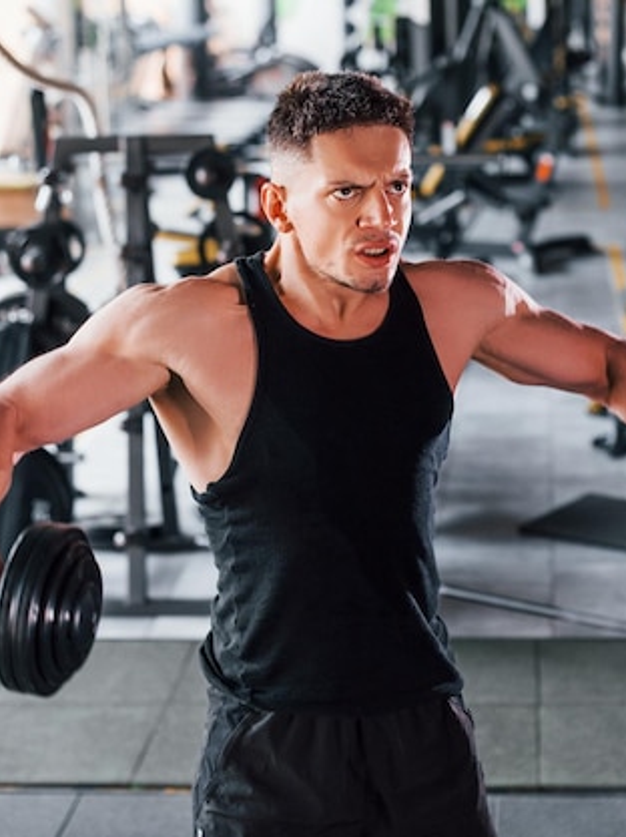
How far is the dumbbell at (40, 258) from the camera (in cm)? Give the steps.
Opposite edges: (5, 249), (85, 249)
Actual span: about 22.5 cm
Span in pixels = 85 - 5 = 80 px
Focal length: about 1670 px
Depth = focal length * actual span / span in pixels = 1670 * 22.5 / 80 = 469.7 cm
